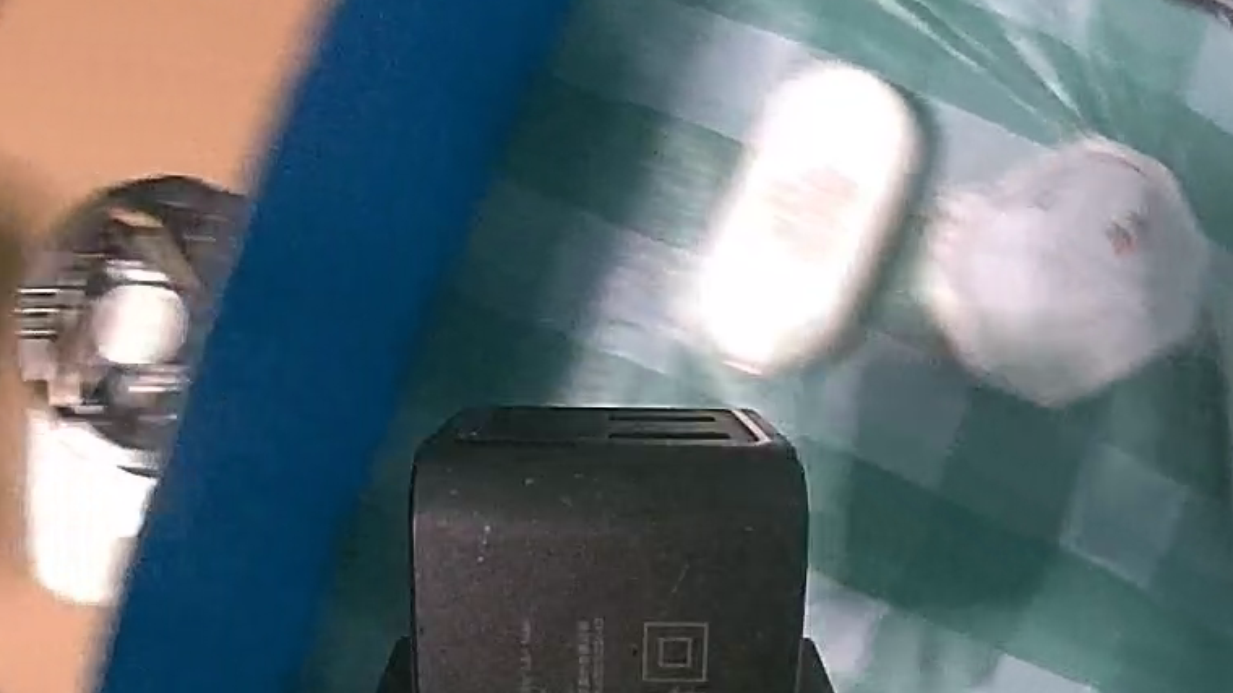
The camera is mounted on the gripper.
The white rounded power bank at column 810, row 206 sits 21.0 centimeters from the camera.
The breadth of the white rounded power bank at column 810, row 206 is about 3.7 centimeters.
